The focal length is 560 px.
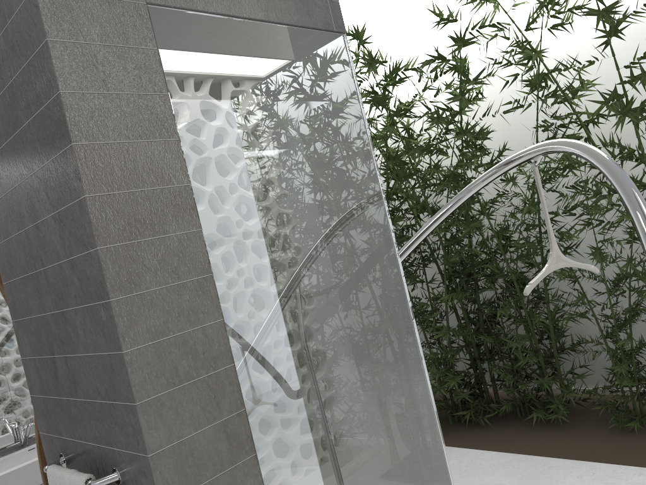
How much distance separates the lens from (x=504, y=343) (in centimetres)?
454

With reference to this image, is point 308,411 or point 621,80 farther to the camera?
point 621,80

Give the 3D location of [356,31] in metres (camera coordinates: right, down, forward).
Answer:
(0.26, -1.64, 4.35)

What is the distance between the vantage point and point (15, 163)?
167 centimetres

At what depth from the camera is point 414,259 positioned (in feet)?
16.6

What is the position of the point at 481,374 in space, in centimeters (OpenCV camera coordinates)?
(137, 114, 483)

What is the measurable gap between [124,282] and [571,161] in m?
3.05

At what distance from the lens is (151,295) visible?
147cm

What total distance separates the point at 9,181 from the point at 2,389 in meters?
2.12

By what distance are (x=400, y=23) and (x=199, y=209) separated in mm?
4432

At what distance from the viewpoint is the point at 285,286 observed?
1802 mm

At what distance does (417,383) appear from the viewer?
7.21ft

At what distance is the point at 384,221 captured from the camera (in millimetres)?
2217

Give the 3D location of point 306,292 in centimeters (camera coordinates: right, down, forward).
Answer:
(-5, 17, 186)

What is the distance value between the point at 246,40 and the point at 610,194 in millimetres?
3068

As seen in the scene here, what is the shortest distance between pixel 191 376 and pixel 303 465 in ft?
1.61

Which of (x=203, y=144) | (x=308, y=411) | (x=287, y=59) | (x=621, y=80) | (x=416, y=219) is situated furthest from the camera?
(x=416, y=219)

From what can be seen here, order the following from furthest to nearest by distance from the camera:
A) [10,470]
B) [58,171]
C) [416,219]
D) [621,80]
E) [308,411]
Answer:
[416,219], [621,80], [10,470], [308,411], [58,171]

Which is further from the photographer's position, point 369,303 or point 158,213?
point 369,303

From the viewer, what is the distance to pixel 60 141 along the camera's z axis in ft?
4.70

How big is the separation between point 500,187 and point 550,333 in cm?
135

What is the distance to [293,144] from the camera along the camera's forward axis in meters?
1.93

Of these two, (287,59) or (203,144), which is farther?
(287,59)
